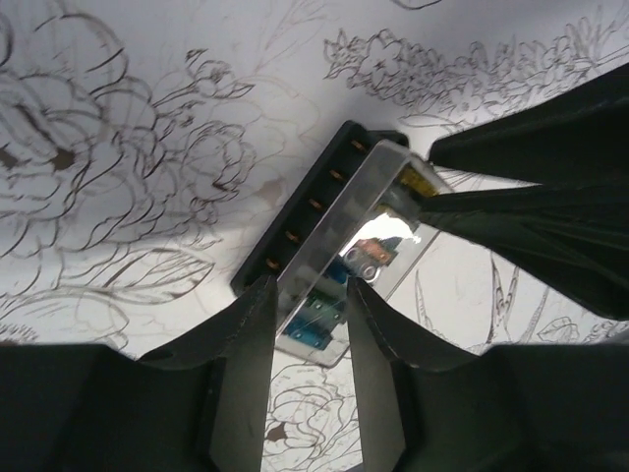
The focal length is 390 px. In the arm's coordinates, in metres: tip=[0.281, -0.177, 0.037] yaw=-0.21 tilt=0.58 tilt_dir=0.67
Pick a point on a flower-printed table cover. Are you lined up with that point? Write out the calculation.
Flower-printed table cover: pixel (164, 123)
Spot straight below the gripper: (289, 271)
Offset right in the picture ≈ -0.038 m
Offset up in the picture ≈ 0.058 m
Picture right, in the arm's axes = (cos(yaw), sin(yaw)) = (cos(-0.21), sin(-0.21)) = (0.978, -0.208)
Picture up, in the arm's axes = (-sin(yaw), cos(yaw)) = (0.208, 0.978)
Move = offset right · picture right + offset up · picture up = -0.038 · (0.978, -0.208) + 0.058 · (0.208, 0.978) = (-0.025, 0.065) m
New position = tip + move = (0.281, -0.177) + (-0.025, 0.065) = (0.256, -0.112) m
Distance to move = √((-0.025)² + 0.065²) = 0.070 m
Lined up (within 0.02 m)? 0.070 ≥ 0.02, so no
